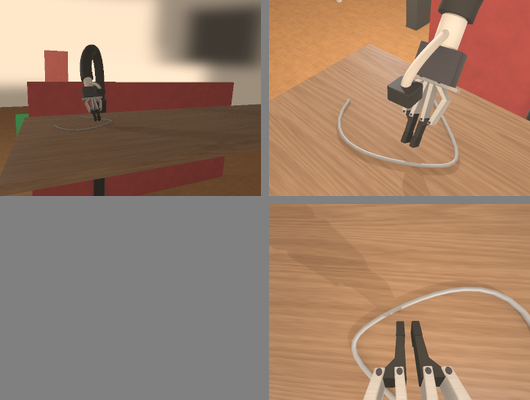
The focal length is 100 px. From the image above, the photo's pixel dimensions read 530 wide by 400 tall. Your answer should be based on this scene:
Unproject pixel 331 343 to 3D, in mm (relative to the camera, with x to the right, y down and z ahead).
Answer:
(-103, 62, 147)

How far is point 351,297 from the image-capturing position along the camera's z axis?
0.15m

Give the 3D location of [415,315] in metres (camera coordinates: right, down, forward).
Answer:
(0.024, 0.020, 0.145)

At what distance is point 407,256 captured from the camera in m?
0.15

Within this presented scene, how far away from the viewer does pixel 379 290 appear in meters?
0.15

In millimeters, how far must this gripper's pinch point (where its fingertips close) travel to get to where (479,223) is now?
196

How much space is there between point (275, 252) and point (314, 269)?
0.257 feet

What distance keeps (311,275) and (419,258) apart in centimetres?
17.5

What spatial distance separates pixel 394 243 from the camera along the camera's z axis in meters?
0.16

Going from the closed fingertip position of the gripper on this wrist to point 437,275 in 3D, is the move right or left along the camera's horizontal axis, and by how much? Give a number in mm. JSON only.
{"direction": "right", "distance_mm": 48}

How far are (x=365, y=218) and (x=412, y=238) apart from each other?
87mm

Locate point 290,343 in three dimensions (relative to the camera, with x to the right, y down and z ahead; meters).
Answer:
(-0.167, 0.064, 0.150)

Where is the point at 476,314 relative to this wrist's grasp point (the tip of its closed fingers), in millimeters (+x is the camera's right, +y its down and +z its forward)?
(101, -14, 19)

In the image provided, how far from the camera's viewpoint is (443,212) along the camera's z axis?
6.21 inches

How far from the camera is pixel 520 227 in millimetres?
149

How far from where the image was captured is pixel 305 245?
0.16 m

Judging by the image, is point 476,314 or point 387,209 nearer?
point 476,314

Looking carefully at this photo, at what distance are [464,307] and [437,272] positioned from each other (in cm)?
6.6

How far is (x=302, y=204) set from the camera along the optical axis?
0.17 metres

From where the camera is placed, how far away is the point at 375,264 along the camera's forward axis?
15.5 cm

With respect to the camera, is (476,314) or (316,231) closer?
(476,314)

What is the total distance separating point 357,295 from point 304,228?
151 mm

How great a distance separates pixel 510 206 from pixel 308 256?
0.34 metres
